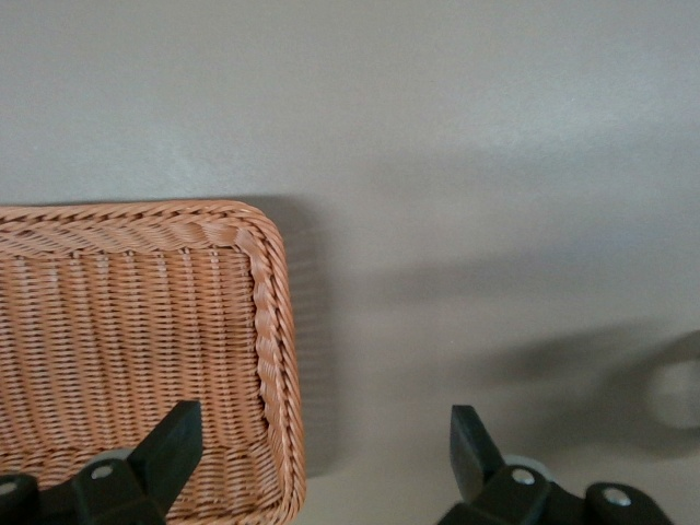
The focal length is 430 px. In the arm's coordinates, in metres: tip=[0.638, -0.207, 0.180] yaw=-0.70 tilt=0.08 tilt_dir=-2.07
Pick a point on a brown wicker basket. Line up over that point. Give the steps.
Brown wicker basket: pixel (144, 306)
Spot straight below the gripper: (336, 306)
Error right in the image ≈ -0.153 m
Error up in the image ≈ 0.005 m
Image right, in the arm's axes = (cos(yaw), sin(yaw)) = (cos(-0.70), sin(-0.70)) = (0.765, -0.644)
Image up, in the arm's axes = (-sin(yaw), cos(yaw)) = (0.644, 0.765)
Move = error right × image right + error up × image up = -0.153 × (0.765, -0.644) + 0.005 × (0.644, 0.765) = (-0.114, 0.102) m
Target = tip + move = (0.638, -0.207) + (-0.114, 0.102) = (0.524, -0.105) m
Distance to move = √((-0.114)² + 0.102²) = 0.153 m
Lined up before moving (within 0.02 m)? 0.153 ≥ 0.02, so no
